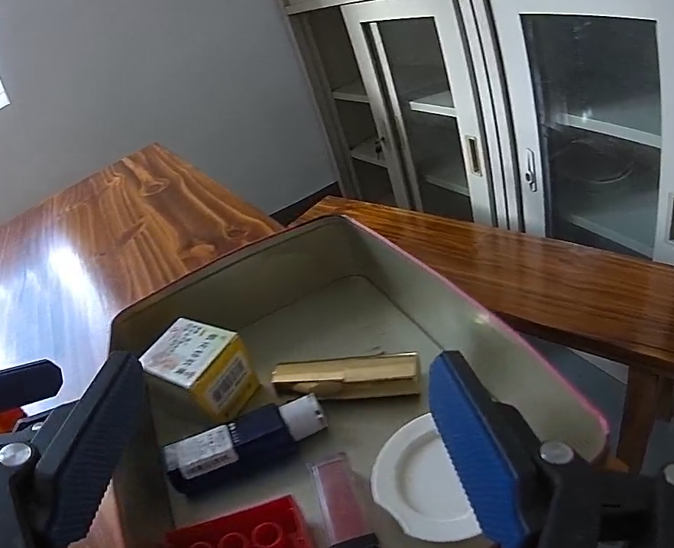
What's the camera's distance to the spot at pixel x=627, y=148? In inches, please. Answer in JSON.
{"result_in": 35.3}
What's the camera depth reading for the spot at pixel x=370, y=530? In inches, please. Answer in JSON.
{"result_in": 6.9}
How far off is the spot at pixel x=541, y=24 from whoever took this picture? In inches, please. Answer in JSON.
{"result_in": 29.7}
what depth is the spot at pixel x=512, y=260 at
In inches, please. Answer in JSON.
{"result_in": 32.3}
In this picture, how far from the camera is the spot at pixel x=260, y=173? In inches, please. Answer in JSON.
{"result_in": 64.4}
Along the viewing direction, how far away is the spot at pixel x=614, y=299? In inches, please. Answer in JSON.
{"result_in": 26.1}
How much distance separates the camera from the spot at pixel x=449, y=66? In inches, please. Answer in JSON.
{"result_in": 39.6}
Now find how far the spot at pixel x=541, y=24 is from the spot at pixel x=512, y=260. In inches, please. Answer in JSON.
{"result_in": 18.0}
